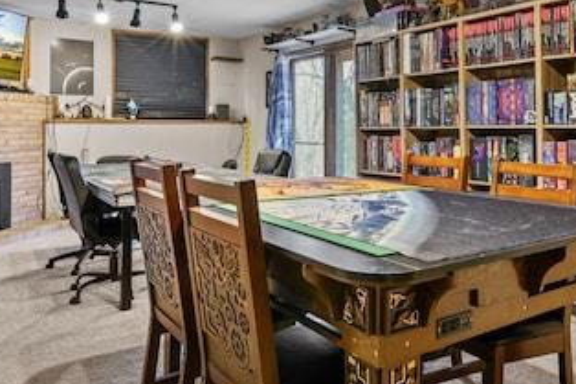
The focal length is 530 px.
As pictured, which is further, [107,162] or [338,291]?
[107,162]

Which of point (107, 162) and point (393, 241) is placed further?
point (107, 162)

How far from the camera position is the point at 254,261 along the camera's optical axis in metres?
1.21

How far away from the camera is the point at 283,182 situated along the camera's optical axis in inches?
101

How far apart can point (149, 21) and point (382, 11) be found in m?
2.77

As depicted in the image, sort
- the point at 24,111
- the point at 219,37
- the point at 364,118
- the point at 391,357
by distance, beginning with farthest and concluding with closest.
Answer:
the point at 219,37, the point at 24,111, the point at 364,118, the point at 391,357

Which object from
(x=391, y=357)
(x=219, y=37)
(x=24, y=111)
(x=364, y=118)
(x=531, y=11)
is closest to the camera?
(x=391, y=357)

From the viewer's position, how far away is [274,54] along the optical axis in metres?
6.17

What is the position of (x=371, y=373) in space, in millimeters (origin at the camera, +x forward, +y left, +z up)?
(1166, -179, -375)

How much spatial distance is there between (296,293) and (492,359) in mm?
721

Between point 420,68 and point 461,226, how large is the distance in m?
2.61

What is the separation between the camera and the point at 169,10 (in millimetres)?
5148

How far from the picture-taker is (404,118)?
3.99 metres

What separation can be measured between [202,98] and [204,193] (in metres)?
5.59

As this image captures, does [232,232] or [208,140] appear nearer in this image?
[232,232]

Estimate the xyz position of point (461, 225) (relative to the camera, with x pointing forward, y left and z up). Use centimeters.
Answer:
(150, -49, -9)

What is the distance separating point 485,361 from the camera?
1.73 meters

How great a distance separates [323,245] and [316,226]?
0.66 ft

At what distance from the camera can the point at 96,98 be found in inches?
241

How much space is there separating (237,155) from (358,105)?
2.73 metres

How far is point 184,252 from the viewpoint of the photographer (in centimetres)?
164

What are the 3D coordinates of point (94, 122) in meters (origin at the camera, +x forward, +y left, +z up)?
(5.93, 2.09, 0.78)

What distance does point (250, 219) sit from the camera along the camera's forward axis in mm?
1173
